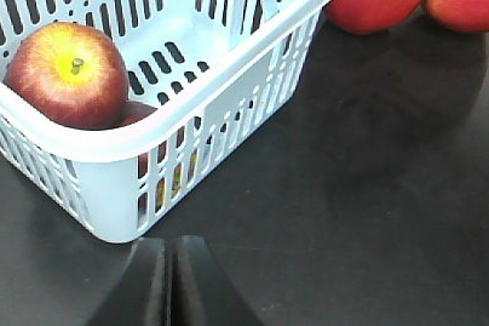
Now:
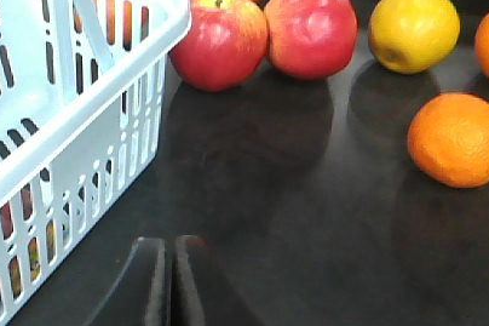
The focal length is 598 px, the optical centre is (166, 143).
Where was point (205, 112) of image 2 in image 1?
[347, 55]
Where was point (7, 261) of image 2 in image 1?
[157, 181]
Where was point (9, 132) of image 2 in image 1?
[153, 54]
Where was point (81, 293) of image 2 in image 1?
[212, 216]
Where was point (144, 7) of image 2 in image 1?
out of view
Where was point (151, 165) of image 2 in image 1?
[288, 103]
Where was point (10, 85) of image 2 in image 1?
[159, 8]
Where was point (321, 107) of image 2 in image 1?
[473, 63]
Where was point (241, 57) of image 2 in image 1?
[396, 3]
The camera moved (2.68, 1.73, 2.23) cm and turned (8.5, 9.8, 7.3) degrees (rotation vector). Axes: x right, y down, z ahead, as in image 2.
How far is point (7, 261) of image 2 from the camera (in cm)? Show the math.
In image 1: (157, 181)
Lens distortion: small
Corrected for the turn = (157, 181) rotated by (-8.5, -9.8, -7.3) degrees = (63, 281)
Shift in x = 63 - 7 = 56 px
Pixels from centre = 63 - 166 = -103 px
Depth = (focal length * move right - pixels from centre * move ahead) / shift = (598 * 2.68 - (-103) * 2.23) / 56 = (1602.64 - (-229.69)) / 56 = 1832.33 / 56 = 32.7 cm
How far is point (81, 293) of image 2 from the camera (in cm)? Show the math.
In image 1: (212, 216)
Lens distortion: small
Corrected for the turn = (212, 216) rotated by (-8.5, -9.8, -7.3) degrees = (124, 308)
Shift in x = 124 - 81 = 43 px
Pixels from centre = 124 - 166 = -42 px
Depth = (focal length * move right - pixels from centre * move ahead) / shift = (598 * 2.68 - (-42) * 2.23) / 43 = (1602.64 - (-93.66)) / 43 = 1696.3 / 43 = 39.4 cm
